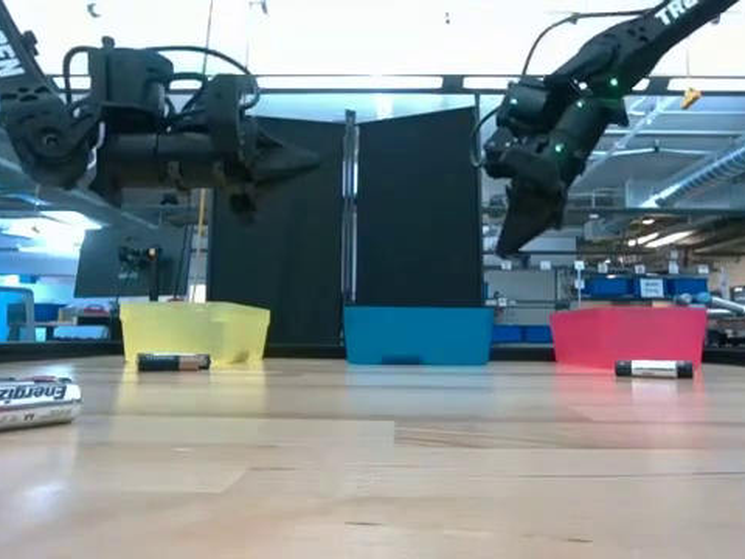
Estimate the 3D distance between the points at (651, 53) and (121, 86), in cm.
55.0
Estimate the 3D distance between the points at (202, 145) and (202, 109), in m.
0.04
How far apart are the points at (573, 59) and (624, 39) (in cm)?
5.4
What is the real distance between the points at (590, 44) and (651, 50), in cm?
6.3
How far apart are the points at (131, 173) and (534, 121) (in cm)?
45.4
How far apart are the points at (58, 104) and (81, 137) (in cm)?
3.5
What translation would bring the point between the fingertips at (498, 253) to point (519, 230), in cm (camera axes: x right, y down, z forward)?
1.9, -2.6, -2.2
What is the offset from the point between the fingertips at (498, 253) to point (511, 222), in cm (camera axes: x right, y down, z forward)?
1.1, -3.5, -1.7
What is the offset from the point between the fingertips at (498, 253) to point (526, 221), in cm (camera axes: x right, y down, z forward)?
2.7, -3.6, -2.7
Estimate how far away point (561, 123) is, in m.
0.59
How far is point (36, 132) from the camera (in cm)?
43.2
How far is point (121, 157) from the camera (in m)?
0.48
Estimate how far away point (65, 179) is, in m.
0.47
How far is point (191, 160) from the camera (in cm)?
48.9
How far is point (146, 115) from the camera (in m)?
0.50
